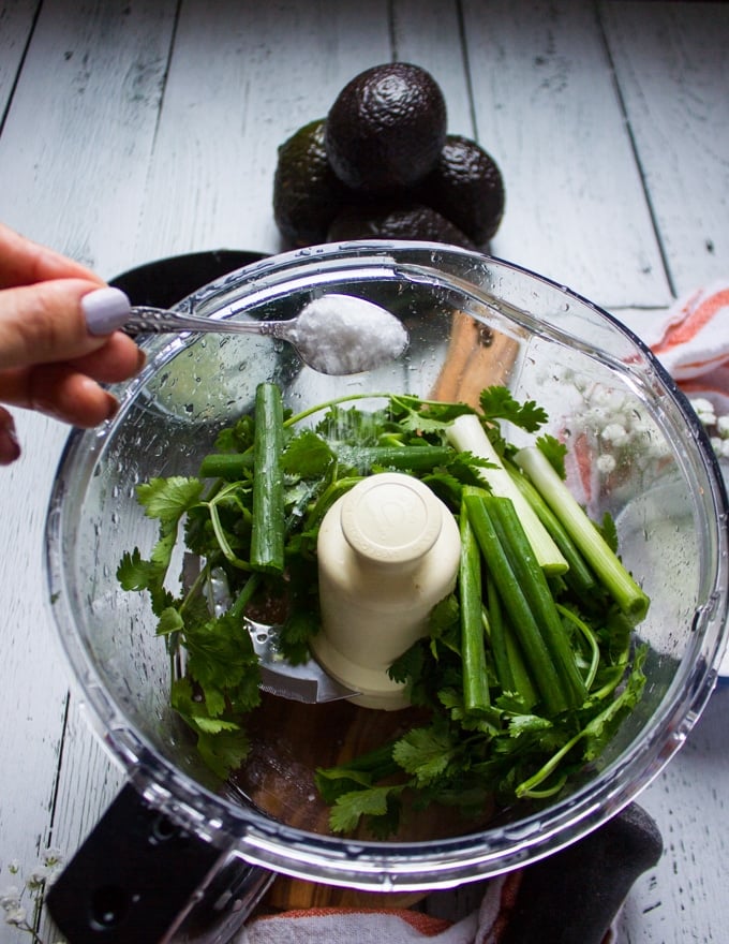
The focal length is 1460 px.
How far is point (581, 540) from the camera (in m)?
0.61
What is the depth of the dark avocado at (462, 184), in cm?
74.4
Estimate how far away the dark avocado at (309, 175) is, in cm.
74.7
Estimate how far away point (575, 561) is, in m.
0.61
